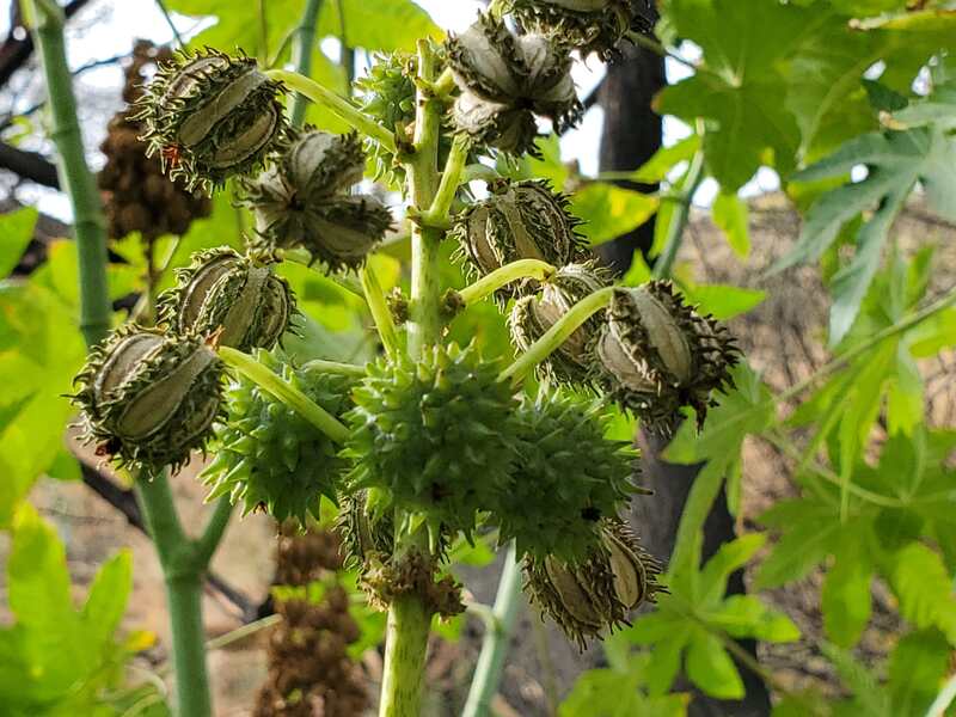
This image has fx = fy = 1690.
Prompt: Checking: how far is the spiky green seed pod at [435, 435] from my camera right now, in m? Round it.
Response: The depth is 0.24 m.

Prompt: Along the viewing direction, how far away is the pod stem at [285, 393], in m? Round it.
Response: That's 0.25 m.

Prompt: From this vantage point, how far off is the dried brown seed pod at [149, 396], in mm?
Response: Approximately 246 mm.

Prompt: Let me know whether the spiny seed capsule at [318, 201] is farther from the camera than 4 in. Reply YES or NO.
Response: YES

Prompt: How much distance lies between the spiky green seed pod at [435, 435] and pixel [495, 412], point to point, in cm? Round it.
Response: About 1 cm, straight-line.

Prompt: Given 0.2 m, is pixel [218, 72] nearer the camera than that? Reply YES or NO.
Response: NO

